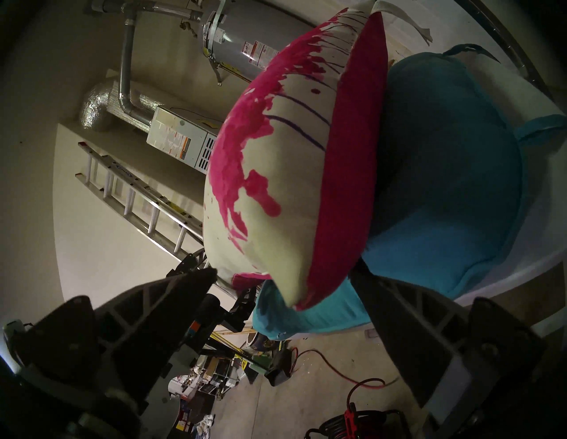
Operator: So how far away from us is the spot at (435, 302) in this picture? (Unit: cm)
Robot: 6.8 centimetres
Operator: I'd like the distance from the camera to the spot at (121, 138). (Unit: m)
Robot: 2.139 metres
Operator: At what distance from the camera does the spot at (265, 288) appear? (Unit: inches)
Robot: 14.5 inches
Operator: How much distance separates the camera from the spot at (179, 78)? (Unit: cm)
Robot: 218.1 centimetres
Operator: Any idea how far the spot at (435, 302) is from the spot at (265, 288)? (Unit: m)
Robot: 0.327 metres
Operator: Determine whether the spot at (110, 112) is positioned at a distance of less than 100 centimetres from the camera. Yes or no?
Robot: No
